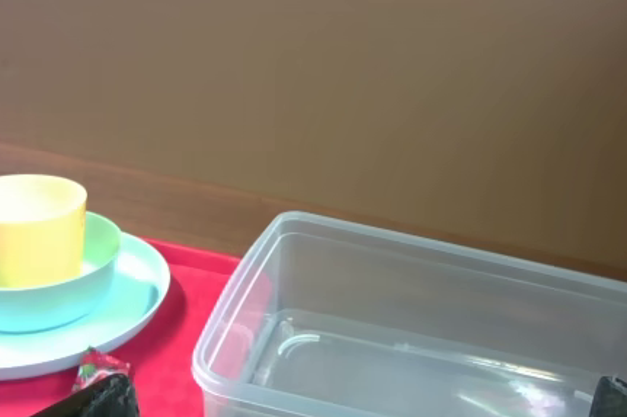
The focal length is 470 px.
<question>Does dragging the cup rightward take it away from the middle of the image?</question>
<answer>no</answer>
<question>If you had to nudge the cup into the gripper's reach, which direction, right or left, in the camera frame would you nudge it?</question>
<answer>right</answer>
